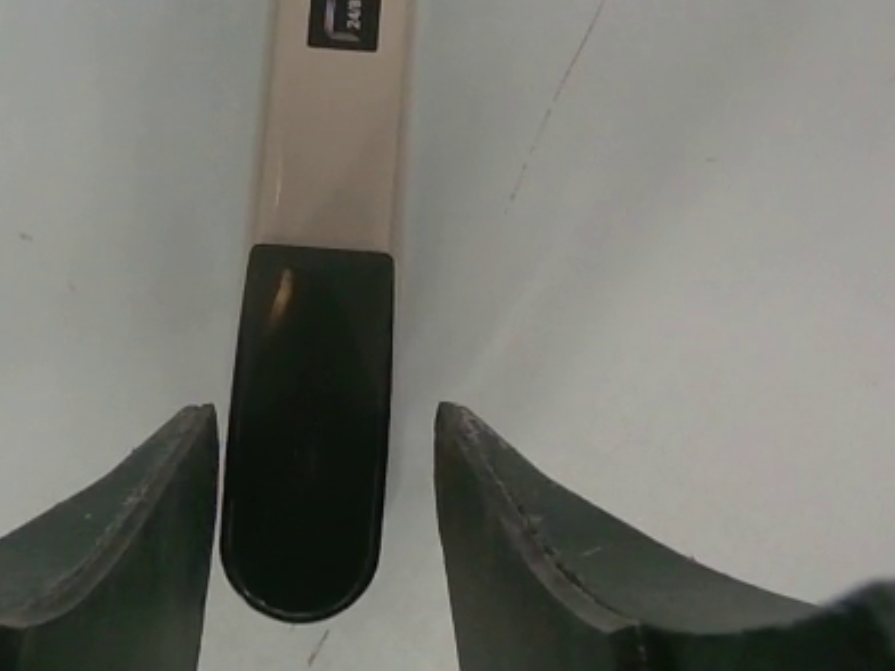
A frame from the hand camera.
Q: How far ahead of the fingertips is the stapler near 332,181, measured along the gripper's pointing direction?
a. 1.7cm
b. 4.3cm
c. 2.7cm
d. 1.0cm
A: b
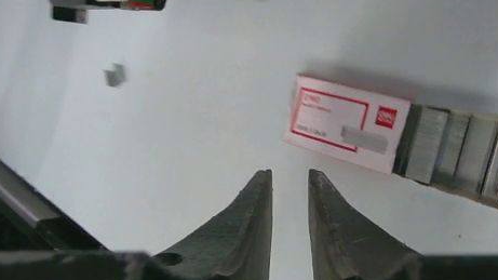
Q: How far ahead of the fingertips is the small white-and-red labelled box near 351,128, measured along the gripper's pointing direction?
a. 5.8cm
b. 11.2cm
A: a
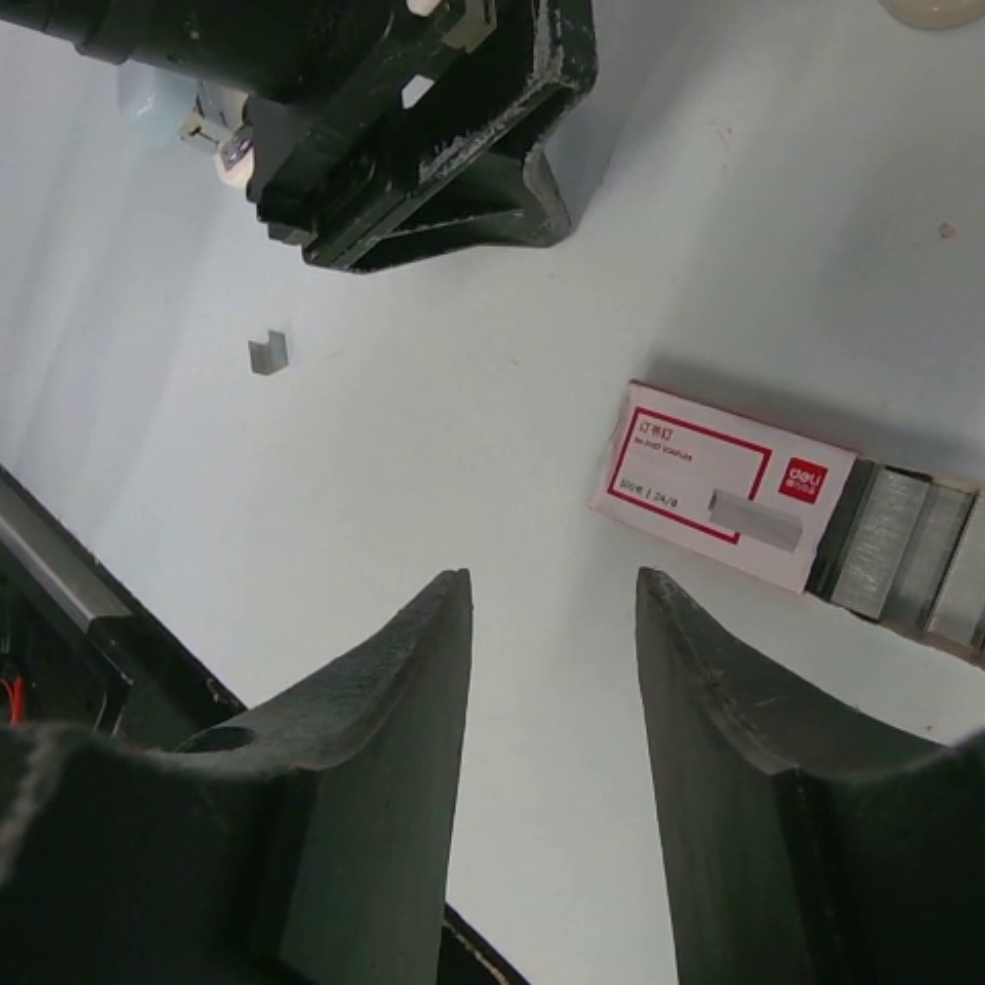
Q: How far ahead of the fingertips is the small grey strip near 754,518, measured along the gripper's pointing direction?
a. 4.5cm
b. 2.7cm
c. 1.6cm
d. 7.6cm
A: a
